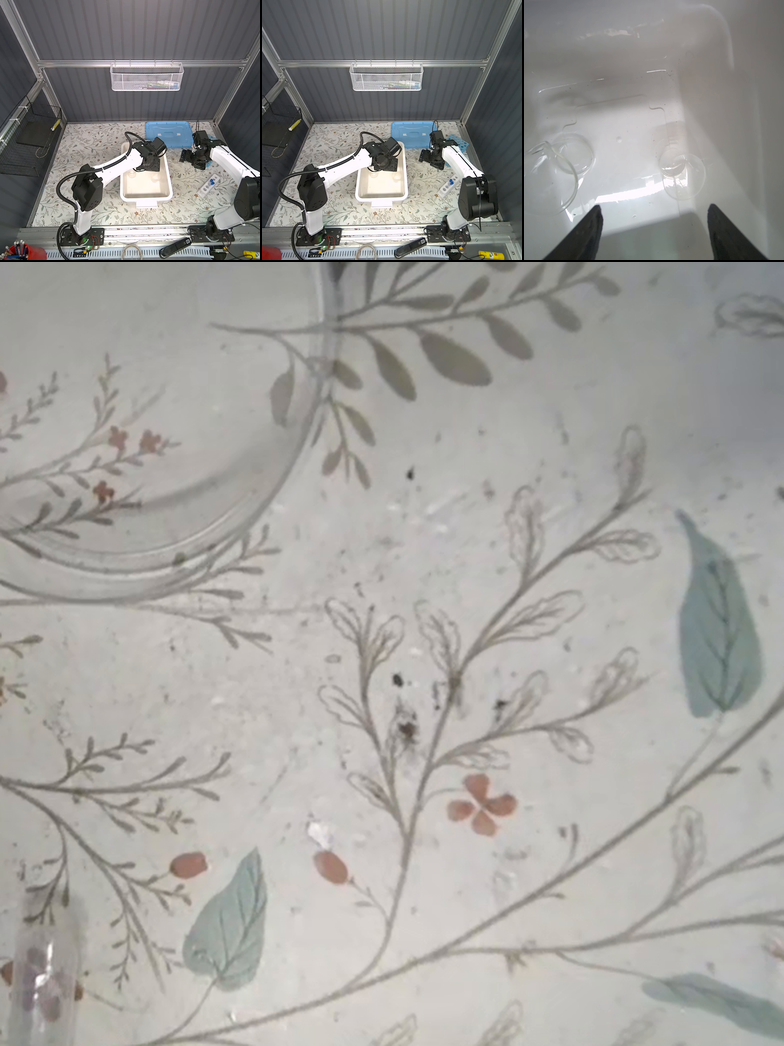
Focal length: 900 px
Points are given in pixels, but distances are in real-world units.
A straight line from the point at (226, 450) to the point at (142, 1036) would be 127 millimetres long.
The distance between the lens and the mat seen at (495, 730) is 181 millimetres.
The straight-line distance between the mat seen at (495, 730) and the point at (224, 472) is 70 millimetres.
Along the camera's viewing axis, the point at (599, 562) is 173 millimetres out.
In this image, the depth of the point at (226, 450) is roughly 168 millimetres.
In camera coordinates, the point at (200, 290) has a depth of 161 millimetres.
